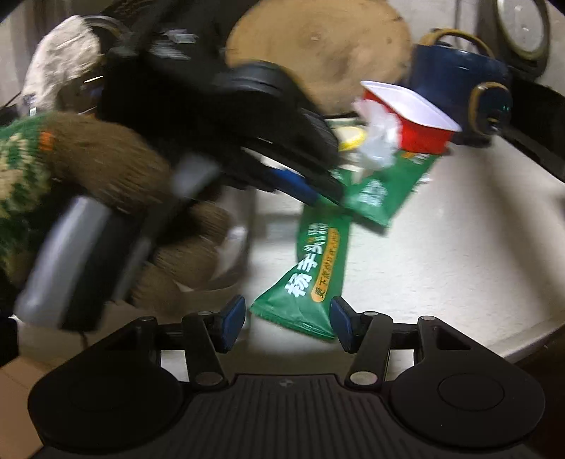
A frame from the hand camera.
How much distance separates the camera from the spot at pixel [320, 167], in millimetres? About 151 mm.
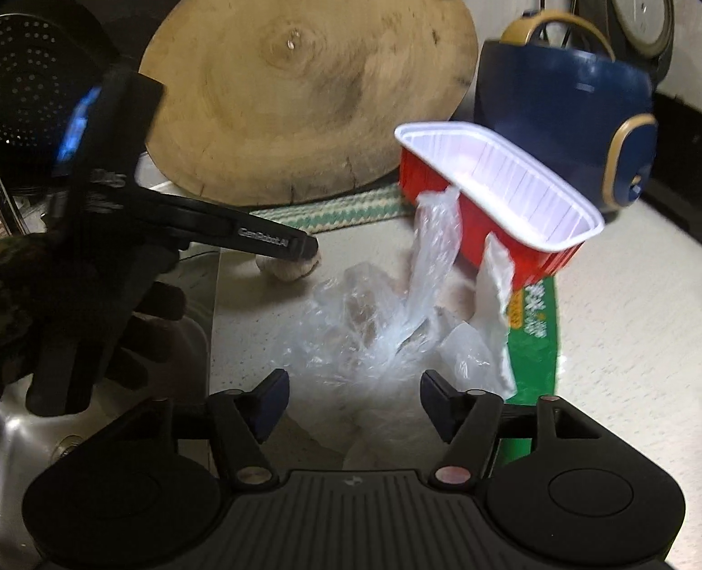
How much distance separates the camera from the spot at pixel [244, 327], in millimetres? About 243 mm.
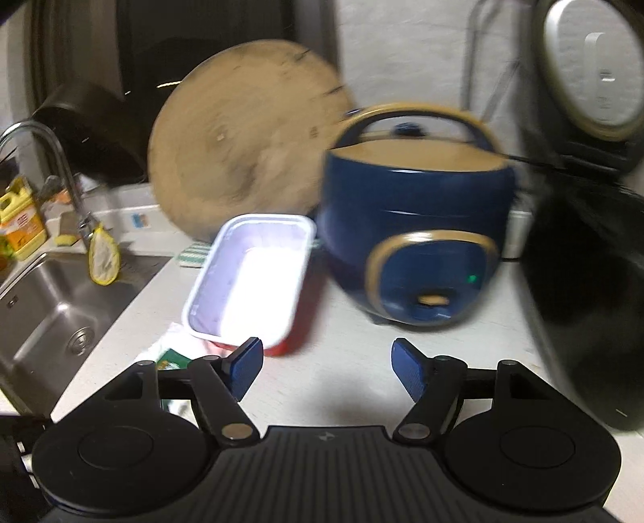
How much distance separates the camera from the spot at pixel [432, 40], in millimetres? About 309 mm.
